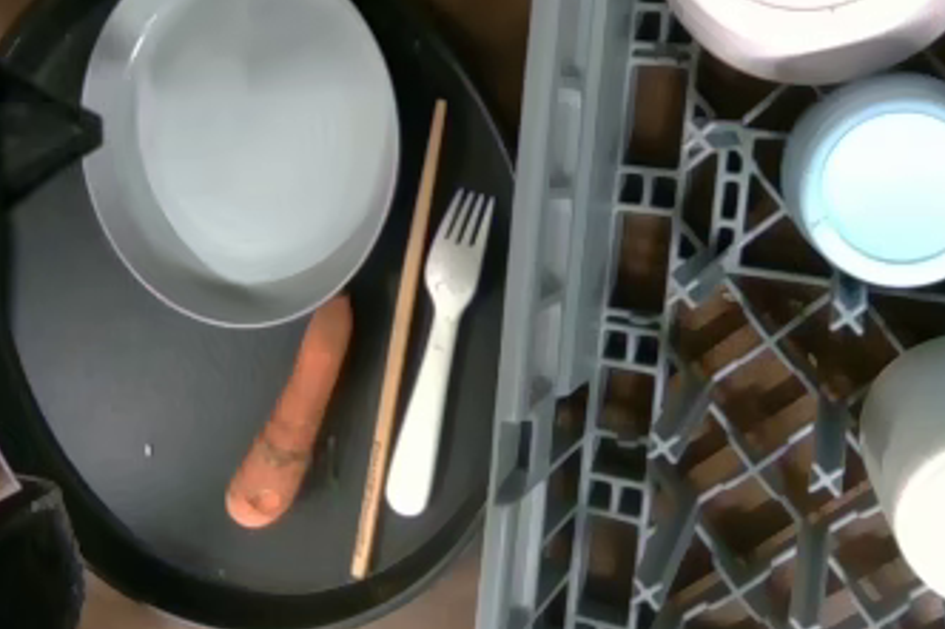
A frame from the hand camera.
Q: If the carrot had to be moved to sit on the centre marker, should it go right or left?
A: Right.
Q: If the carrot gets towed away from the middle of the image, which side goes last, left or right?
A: Right.
